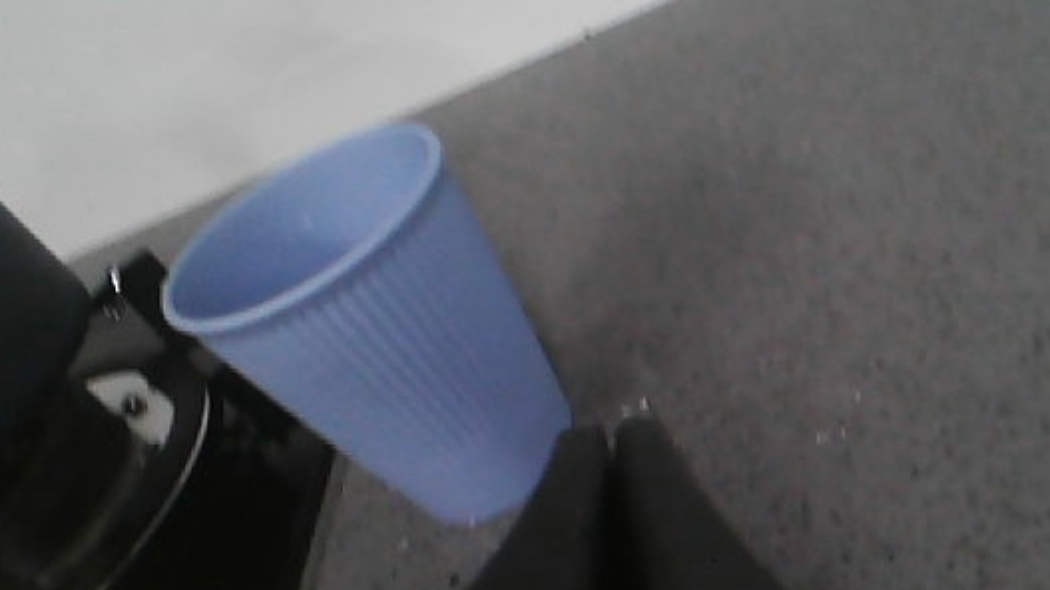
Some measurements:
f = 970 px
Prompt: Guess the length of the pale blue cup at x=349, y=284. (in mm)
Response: It's 116 mm long.

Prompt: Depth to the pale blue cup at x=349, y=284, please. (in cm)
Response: 22.8 cm.

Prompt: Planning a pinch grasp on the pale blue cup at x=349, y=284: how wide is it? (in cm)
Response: Around 6.6 cm across.

